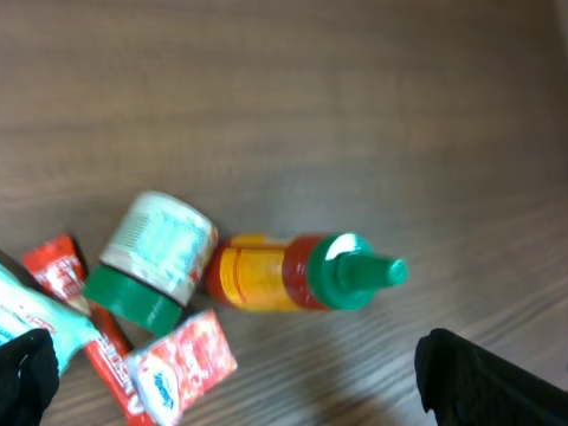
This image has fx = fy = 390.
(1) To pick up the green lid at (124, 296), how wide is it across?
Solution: 2.4 cm
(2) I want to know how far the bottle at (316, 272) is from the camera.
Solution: 20.6 cm
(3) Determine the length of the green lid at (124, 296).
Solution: 6.1 cm
